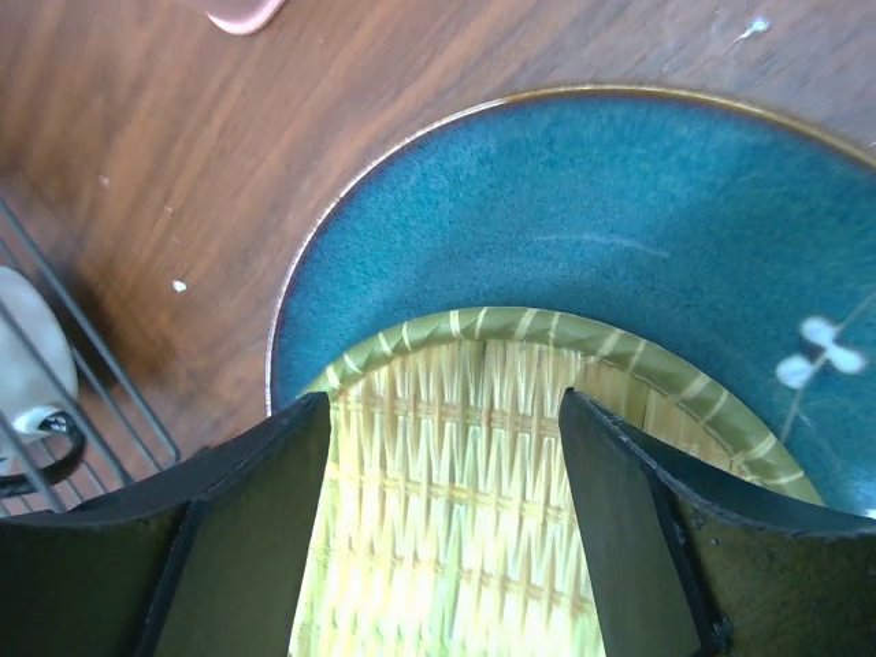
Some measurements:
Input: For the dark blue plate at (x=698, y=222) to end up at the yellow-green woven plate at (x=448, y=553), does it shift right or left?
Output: Left.
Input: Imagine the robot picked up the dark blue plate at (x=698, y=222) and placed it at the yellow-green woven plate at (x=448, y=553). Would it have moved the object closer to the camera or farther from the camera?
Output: Farther.
